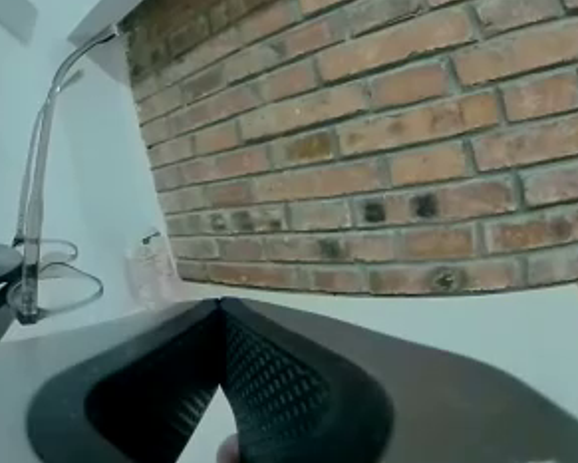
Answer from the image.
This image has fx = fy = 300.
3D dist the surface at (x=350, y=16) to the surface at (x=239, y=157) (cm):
32.1
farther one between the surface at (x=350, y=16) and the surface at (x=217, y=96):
surface at (x=217, y=96)
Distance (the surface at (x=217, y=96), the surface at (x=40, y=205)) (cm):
44.7
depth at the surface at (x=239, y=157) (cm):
56.1
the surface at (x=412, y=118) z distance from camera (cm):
40.9
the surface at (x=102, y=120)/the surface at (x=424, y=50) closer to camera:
surface at (x=424, y=50)
